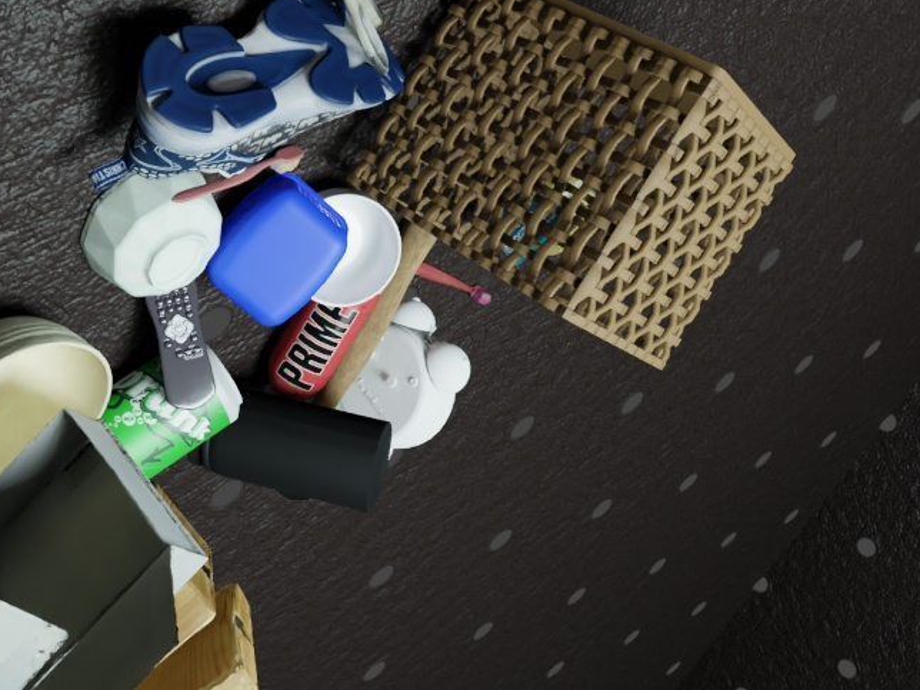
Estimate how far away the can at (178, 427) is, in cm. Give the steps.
Edge pixels: (117, 441), (224, 367)
Physical size across the view ≈ 11.6 cm
Size in pixels = √((224 - 117)² + (441 - 367)²) = 130 px
Focal length ≈ 1310 px
Distance = focal length · physical size / size in pixels = 1310 · 11.6 / 130 = 116.9 cm
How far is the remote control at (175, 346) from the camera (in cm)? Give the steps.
Edge pixels: (171, 291), (194, 408)
Physical size across the view ≈ 10.2 cm
Size in pixels = √((194 - 171)² + (408 - 291)²) = 119 px
Distance = focal length · physical size / size in pixels = 1310 · 10.2 / 119 = 112.3 cm
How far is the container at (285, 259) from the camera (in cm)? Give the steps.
Edge pixels: (320, 195), (230, 300)
Physical size across the view ≈ 11.7 cm
Size in pixels = √((320 - 230)² + (300 - 195)²) = 138 px
Distance = focal length · physical size / size in pixels = 1310 · 11.7 / 138 = 111.1 cm
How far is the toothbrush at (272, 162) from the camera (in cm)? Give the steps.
Edge pixels: (172, 197), (303, 153)
Physical size across the view ≈ 11.0 cm
Size in pixels = √((303 - 172)² + (197 - 153)²) = 138 px
Distance = focal length · physical size / size in pixels = 1310 · 11.0 / 138 = 104.4 cm
